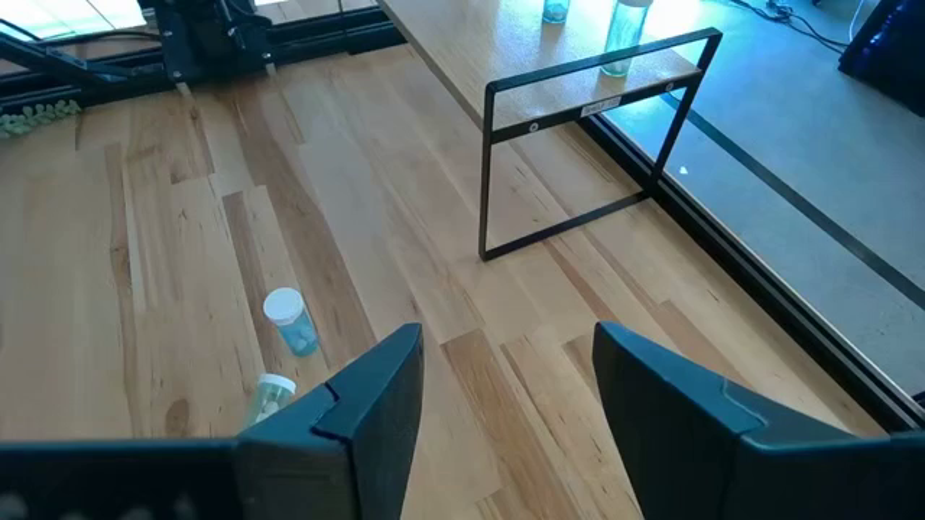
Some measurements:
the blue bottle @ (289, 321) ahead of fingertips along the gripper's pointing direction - 8 inches.
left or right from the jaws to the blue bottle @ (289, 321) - Left.
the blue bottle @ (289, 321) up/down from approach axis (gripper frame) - 4 inches down.
